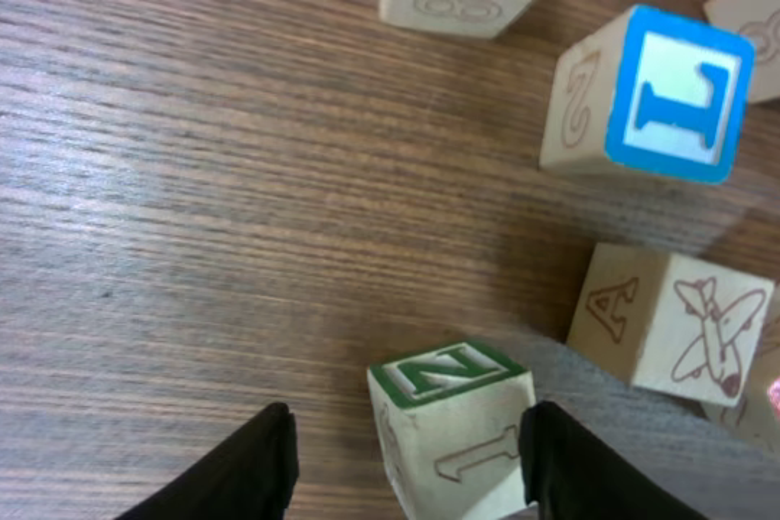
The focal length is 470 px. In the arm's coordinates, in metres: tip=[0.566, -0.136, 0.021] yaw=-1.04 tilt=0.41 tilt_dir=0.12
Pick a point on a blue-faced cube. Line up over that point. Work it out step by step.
Blue-faced cube: at (652, 78)
Spot straight below the gripper: (414, 427)
Offset right in the image ≈ 0.047 m
Offset up in the image ≈ 0.071 m
Image right, in the arm's axes = (cos(yaw), sin(yaw)) = (cos(-1.04), sin(-1.04)) = (0.506, -0.862)
Image up, in the arm's axes = (-sin(yaw), cos(yaw)) = (0.862, 0.506)
Move = offset right * image right + offset up * image up = 0.047 * (0.506, -0.862) + 0.071 * (0.862, 0.506) = (0.085, -0.005) m
New position = tip + move = (0.566, -0.136) + (0.085, -0.005) = (0.651, -0.141) m
Length of the move = sqrt(0.085^2 + (-0.005)^2) = 0.085 m
Lined up already (within 0.02 m)? 0.085 >= 0.02, so no
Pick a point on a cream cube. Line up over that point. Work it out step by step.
Cream cube: at (670, 309)
Spot straight below the gripper: (414, 427)
Offset right in the image ≈ 0.056 m
Offset up in the image ≈ 0.023 m
Image right, in the arm's axes = (cos(yaw), sin(yaw)) = (cos(-1.04), sin(-1.04)) = (0.506, -0.862)
Image up, in the arm's axes = (-sin(yaw), cos(yaw)) = (0.862, 0.506)
Move = offset right * image right + offset up * image up = 0.056 * (0.506, -0.862) + 0.023 * (0.862, 0.506) = (0.048, -0.037) m
New position = tip + move = (0.566, -0.136) + (0.048, -0.037) = (0.614, -0.173) m
Length of the move = sqrt(0.048^2 + (-0.037)^2) = 0.061 m
Lined up already (within 0.02 m)? 0.061 >= 0.02, so no
